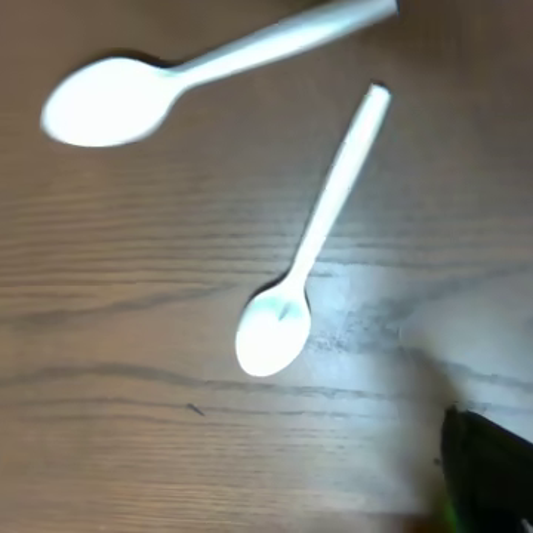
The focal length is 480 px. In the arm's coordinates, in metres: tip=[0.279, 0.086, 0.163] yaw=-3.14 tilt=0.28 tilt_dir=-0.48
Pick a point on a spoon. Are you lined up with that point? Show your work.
Spoon: pixel (274, 319)
Going straight down, the gripper lands at: (290, 229)
Error right in the image ≈ -0.005 m
Error up in the image ≈ -0.050 m
Image right, in the arm's axes = (cos(yaw), sin(yaw)) = (cos(-3.14), sin(-3.14)) = (-1.000, -0.002)
Image up, in the arm's axes = (-sin(yaw), cos(yaw)) = (0.002, -1.000)
Move = error right · image right + error up · image up = -0.005 · (-1.000, -0.002) + (-0.050) · (0.002, -1.000) = (0.005, 0.050) m
New position = tip + move = (0.279, 0.086) + (0.005, 0.050) = (0.284, 0.136) m
Distance to move = √(0.005² + 0.050²) = 0.050 m
Lined up (within 0.02 m)? 0.050 ≥ 0.02, so no
